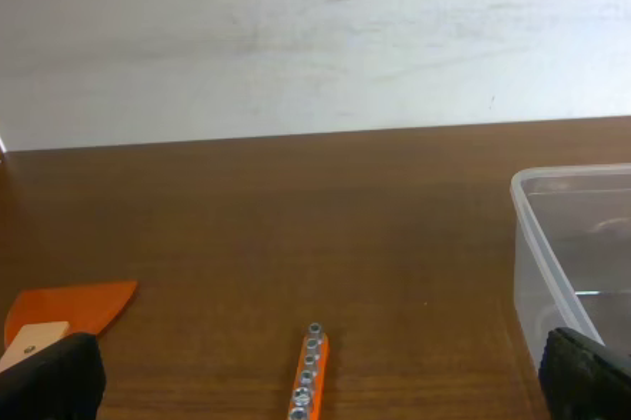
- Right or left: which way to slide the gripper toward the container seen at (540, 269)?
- Right
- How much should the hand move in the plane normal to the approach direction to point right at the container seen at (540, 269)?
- 4 in right; 2 in down
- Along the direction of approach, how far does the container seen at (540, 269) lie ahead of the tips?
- 4 in
